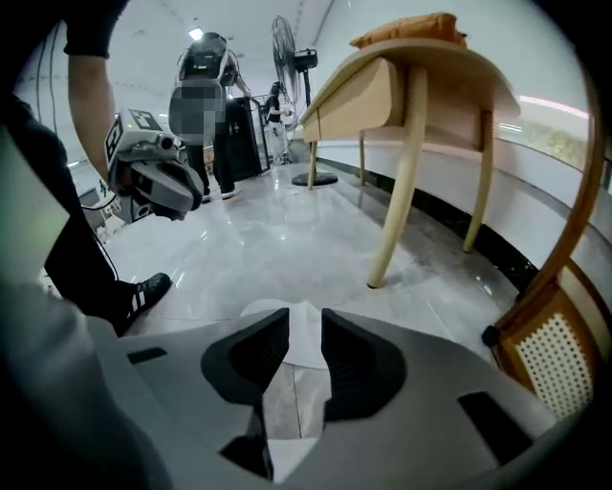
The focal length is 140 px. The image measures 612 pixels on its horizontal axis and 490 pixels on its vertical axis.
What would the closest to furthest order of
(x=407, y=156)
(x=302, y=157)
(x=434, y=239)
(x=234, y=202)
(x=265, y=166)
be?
(x=407, y=156), (x=434, y=239), (x=234, y=202), (x=265, y=166), (x=302, y=157)

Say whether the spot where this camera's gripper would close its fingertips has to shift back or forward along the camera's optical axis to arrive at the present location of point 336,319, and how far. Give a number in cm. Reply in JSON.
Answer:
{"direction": "back", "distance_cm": 2.2}

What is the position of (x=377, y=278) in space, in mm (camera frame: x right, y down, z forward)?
(152, 78, 289)

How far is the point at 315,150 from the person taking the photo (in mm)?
810

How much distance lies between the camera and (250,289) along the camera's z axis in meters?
0.336

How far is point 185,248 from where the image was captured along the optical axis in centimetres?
51.4

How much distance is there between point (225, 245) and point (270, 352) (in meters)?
0.523

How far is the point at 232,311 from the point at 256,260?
0.169 m

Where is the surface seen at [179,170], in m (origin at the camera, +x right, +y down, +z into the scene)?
(-0.180, -0.101, 0.152)

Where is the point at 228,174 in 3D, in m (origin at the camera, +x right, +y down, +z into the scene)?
(-0.606, -0.520, 0.977)

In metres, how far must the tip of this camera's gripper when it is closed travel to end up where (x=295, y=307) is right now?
0.185

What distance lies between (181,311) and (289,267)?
12.33 inches

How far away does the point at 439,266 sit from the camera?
323 mm

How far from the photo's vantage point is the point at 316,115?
44.5cm

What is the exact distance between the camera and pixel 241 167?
1660 mm

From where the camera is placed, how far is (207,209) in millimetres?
909

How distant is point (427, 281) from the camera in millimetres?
293

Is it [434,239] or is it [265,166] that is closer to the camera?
[434,239]

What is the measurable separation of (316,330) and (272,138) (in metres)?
2.984

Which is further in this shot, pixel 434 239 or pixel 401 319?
pixel 434 239

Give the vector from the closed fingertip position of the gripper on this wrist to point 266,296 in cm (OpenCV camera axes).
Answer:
(-8.7, 7.3, 21.2)

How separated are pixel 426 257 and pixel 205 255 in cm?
73.9

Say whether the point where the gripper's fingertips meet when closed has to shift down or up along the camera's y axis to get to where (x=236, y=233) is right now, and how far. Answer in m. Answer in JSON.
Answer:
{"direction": "up", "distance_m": 0.091}

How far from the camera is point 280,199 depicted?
0.864 meters

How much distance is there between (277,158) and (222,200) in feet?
6.512

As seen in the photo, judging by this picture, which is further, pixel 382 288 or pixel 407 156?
pixel 382 288

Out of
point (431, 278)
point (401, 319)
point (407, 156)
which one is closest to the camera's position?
point (407, 156)
